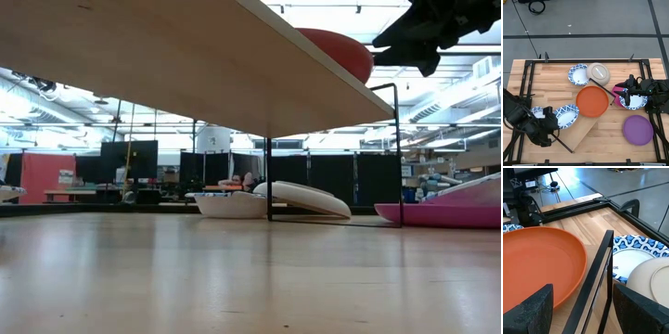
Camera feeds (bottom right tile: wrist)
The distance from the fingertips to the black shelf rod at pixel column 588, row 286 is 72 millimetres.
